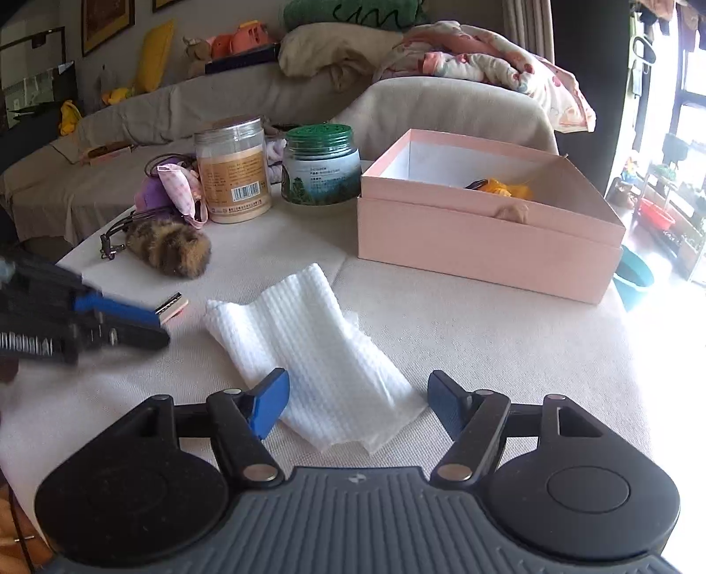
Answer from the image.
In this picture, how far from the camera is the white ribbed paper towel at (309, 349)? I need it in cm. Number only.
14.2
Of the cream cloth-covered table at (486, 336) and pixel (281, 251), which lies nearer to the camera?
cream cloth-covered table at (486, 336)
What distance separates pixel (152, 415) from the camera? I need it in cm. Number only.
7.6
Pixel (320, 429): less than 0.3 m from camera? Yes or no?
yes
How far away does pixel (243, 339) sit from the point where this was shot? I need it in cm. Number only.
14.6
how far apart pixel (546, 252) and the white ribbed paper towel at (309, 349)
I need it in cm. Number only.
17.2
